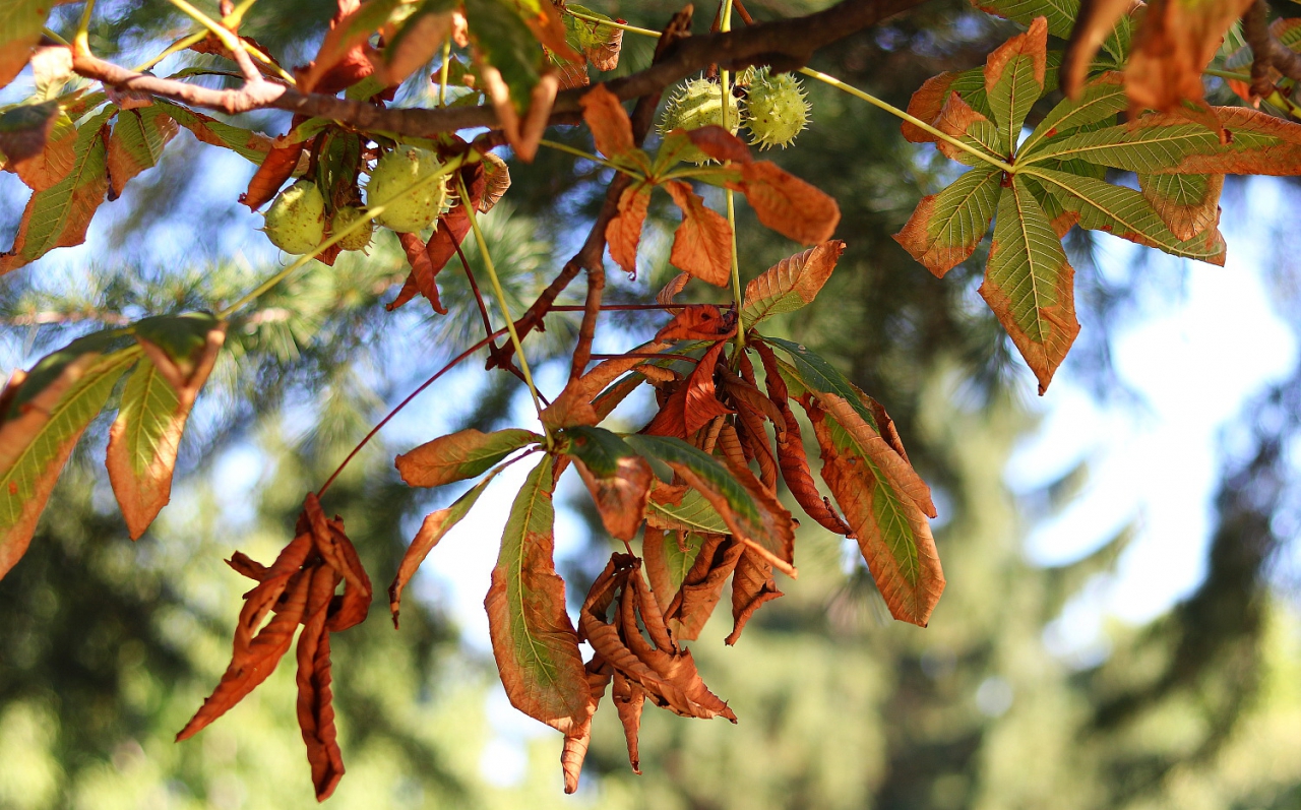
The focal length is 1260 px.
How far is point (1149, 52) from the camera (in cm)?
49.2
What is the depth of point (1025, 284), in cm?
76.7
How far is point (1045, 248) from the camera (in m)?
0.769
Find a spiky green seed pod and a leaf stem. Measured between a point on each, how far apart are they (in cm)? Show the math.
Spiky green seed pod: at (699, 113), depth ≈ 83.7 cm
Leaf stem: at (502, 302), depth ≈ 64.5 cm
Difference across the image ≈ 17.7 cm
Depth difference = 83.7 − 64.5 = 19.2 cm
Distance = √(difference across the image² + depth difference²) = √(17.7² + 19.2²) = 26.1 cm
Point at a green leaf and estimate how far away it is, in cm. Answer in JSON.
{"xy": [537, 614], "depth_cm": 70.8}
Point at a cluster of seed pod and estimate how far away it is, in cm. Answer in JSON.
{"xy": [381, 189], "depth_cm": 73.2}
